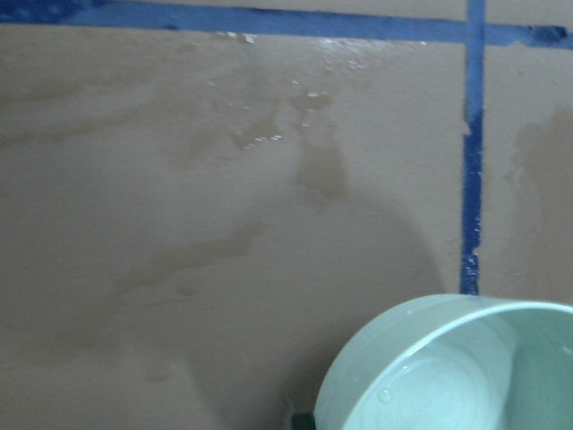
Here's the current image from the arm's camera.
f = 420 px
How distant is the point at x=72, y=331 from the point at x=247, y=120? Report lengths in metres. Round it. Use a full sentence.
The real-world distance between the point at x=247, y=120 and the point at x=72, y=331 is approximately 0.11 m.

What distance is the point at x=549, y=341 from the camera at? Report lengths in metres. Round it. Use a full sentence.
The distance from the camera to the point at x=549, y=341 is 0.16 m.

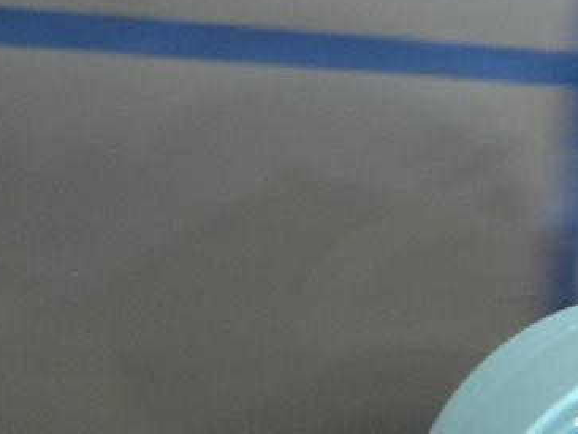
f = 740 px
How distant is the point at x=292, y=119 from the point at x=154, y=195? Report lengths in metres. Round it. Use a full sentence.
The real-world distance between the point at x=154, y=195 and the point at x=292, y=119 is approximately 0.04 m.

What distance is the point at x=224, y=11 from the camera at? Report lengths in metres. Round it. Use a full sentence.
The distance from the camera to the point at x=224, y=11 is 0.19 m.

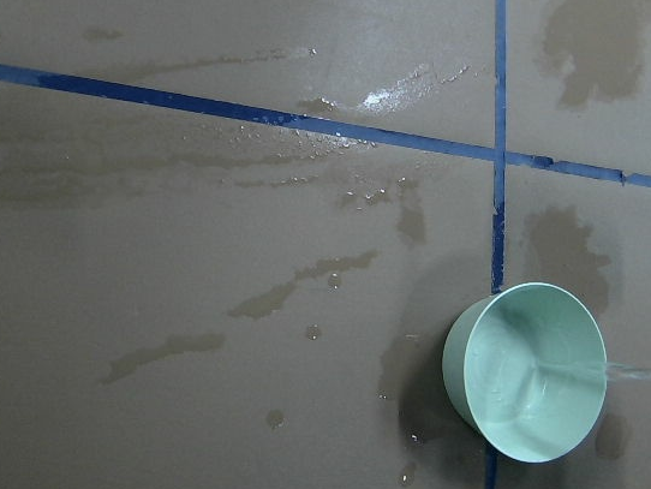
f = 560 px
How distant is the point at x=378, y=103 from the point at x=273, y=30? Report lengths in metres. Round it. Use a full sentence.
The real-world distance between the point at x=273, y=30 and the point at x=378, y=103 is approximately 0.09 m.

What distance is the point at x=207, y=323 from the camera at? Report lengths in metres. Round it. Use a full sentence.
The distance from the camera to the point at x=207, y=323 is 0.35 m.

